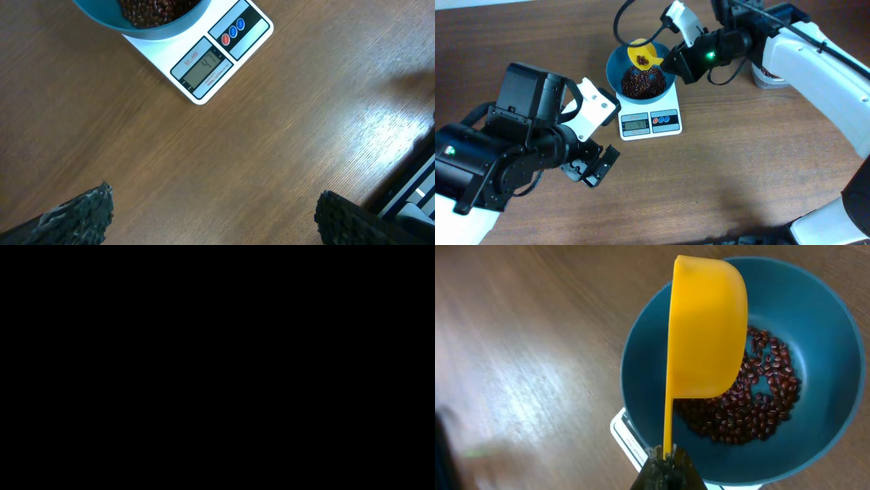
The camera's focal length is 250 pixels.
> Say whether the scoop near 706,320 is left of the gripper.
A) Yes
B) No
B
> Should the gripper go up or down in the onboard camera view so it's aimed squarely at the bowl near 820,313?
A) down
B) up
B
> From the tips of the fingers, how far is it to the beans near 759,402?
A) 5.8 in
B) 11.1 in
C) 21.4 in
A
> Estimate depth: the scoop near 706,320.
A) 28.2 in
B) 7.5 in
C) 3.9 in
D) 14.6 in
C
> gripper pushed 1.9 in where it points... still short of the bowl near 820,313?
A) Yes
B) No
A
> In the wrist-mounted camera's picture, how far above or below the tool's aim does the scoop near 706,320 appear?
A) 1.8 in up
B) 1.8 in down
A
